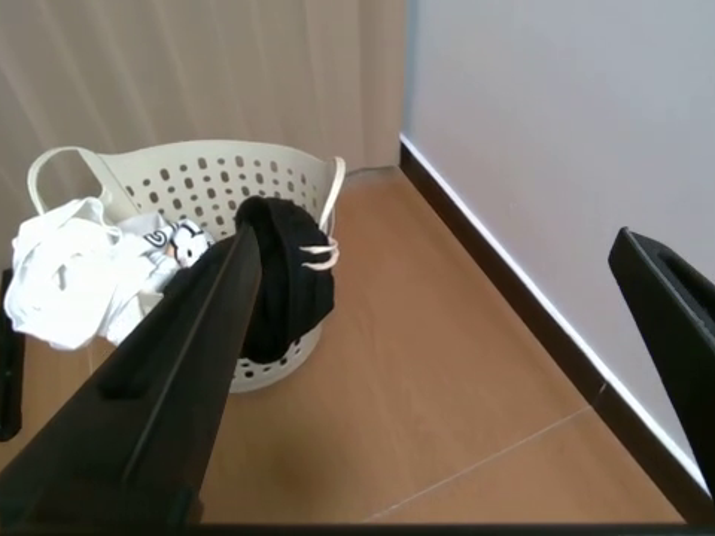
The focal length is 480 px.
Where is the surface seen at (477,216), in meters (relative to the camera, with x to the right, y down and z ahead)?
(0.270, -0.115, 1.069)

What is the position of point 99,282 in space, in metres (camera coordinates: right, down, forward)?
(-0.325, 0.018, 0.642)

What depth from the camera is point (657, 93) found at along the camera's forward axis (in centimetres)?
56.1

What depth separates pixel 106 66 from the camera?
0.927 m

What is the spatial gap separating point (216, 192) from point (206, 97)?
0.227 metres

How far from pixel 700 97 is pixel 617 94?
0.388 feet

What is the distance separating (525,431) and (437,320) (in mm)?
282

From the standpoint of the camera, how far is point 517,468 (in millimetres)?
792

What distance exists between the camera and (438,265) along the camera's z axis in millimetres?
1123

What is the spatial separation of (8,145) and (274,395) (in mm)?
695

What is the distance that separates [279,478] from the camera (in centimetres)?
80.6

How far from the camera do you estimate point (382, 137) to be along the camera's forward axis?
1.266 meters

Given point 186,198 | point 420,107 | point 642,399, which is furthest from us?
point 420,107

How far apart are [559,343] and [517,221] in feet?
0.814

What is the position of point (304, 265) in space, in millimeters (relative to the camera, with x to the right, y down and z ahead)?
(-66, -3, 630)

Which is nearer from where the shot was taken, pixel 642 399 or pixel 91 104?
pixel 642 399

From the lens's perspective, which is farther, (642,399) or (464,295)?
(464,295)

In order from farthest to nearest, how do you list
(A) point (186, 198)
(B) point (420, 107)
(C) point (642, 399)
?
(B) point (420, 107), (A) point (186, 198), (C) point (642, 399)

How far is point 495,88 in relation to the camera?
2.839ft

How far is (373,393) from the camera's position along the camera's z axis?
90.2 cm

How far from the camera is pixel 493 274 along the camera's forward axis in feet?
3.459

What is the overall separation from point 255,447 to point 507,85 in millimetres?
766

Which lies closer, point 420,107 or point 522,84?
point 522,84
